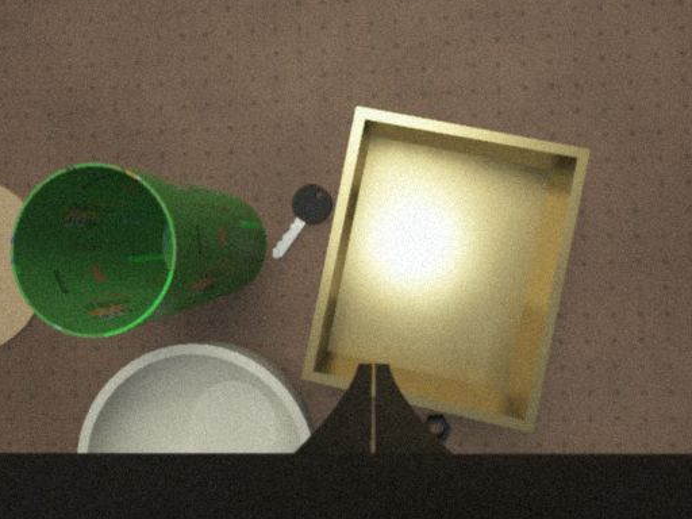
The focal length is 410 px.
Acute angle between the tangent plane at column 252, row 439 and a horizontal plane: 0°
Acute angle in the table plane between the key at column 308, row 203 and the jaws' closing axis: 55°
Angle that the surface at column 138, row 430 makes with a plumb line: 38°
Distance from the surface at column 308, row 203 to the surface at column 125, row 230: 9 cm
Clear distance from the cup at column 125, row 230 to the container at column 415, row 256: 4 cm
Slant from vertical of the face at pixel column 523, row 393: 1°
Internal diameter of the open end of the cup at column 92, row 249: 6 cm
